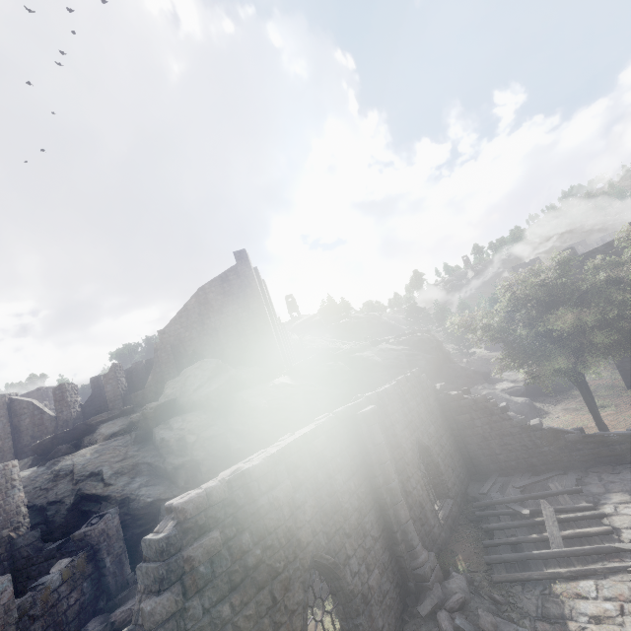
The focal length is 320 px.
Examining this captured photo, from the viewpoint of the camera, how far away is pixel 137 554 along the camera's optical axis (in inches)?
689

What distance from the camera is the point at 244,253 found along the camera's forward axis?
3095cm

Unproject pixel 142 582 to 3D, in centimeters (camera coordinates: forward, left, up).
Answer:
(575, 315, -486)

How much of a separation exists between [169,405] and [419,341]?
22435 millimetres

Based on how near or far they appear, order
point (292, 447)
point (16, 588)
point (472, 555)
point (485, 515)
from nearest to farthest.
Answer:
point (292, 447), point (472, 555), point (485, 515), point (16, 588)

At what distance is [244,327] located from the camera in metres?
29.9

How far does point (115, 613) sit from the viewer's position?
40.4 ft

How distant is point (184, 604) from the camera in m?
5.64

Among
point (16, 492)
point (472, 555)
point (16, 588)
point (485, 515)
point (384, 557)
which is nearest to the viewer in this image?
point (384, 557)

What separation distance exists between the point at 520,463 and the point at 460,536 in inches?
237

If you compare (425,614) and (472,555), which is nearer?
(425,614)

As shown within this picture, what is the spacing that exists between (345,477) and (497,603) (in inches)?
231

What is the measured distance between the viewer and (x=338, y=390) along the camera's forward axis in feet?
78.2

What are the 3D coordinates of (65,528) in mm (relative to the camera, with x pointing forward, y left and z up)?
(17484, 13851, -11829)

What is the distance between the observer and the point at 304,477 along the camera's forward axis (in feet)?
28.6

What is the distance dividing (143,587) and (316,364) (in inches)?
831

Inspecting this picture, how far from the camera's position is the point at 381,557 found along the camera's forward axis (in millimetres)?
9883

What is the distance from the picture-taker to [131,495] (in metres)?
17.9

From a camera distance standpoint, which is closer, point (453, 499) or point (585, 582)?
point (585, 582)

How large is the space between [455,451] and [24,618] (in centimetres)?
1936

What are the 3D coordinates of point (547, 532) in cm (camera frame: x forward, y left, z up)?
(1120, -824, -772)

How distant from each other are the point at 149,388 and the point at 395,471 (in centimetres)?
2504

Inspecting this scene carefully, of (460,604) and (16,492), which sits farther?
(16,492)
